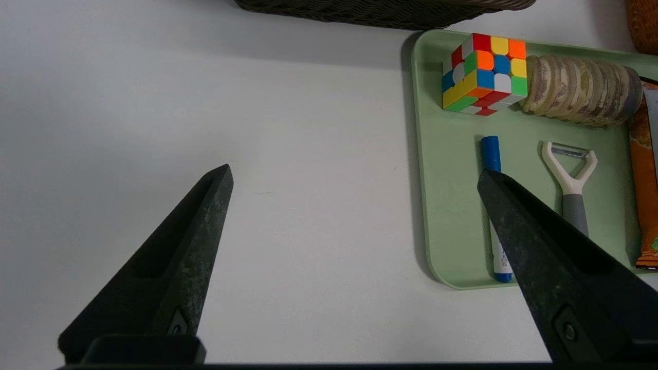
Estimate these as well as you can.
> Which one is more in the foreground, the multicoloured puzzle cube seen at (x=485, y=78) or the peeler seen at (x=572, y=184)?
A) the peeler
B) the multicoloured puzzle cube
B
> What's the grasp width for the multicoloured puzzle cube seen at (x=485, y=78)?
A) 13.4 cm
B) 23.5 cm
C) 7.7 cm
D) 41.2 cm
C
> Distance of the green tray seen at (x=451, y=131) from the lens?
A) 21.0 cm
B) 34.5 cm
B
